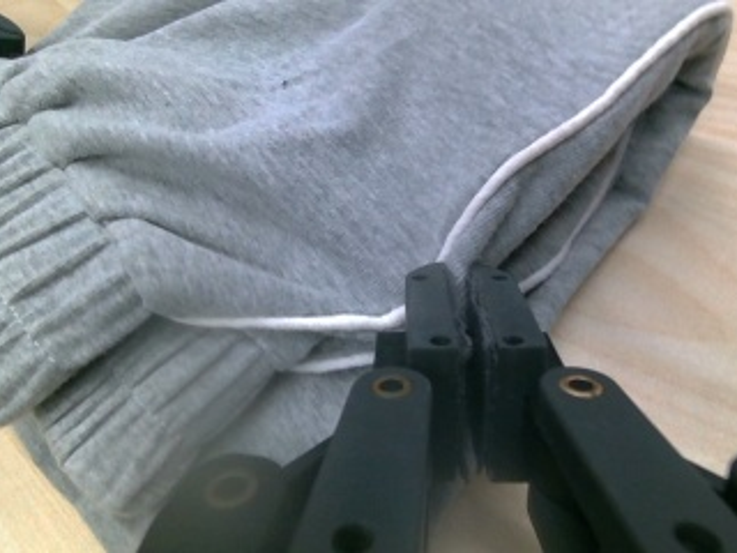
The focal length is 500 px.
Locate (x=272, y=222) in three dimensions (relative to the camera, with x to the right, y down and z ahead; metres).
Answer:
(-0.019, -0.011, 0.104)

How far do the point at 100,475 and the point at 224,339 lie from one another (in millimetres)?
30

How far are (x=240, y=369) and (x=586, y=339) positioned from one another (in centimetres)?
7.8

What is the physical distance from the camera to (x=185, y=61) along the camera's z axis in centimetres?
14.8

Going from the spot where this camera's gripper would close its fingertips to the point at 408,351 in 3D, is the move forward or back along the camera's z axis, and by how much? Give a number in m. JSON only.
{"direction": "back", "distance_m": 0.036}

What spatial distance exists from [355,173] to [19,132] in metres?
0.079

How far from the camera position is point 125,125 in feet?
0.367

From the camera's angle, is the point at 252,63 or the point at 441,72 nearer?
the point at 441,72

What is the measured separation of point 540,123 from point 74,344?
0.101 m

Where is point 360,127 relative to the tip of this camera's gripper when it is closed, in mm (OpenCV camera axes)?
(-20, -40, 4)

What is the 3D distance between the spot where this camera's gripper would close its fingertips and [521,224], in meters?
0.023

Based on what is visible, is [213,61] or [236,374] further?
[213,61]

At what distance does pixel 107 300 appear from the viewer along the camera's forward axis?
0.318ft

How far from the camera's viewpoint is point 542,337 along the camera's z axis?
0.242ft

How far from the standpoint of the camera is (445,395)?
0.244 feet

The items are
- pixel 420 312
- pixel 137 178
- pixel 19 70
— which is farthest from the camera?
pixel 19 70

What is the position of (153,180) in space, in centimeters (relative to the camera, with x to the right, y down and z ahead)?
(-4.4, -2.0, 10.7)

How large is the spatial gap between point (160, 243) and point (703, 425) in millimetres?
117

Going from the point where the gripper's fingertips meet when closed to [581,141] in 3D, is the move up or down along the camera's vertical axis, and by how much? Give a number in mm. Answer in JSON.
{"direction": "up", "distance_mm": 34}

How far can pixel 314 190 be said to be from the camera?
0.105m

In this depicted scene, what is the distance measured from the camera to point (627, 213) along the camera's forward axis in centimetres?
11.7

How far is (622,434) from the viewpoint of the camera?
5.8cm

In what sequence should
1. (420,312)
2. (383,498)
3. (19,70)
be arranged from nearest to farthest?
(383,498) < (420,312) < (19,70)

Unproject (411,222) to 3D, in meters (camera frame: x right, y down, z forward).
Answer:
(0.009, -0.011, 0.104)

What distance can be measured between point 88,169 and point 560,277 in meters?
0.104

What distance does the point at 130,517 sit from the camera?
0.091 meters
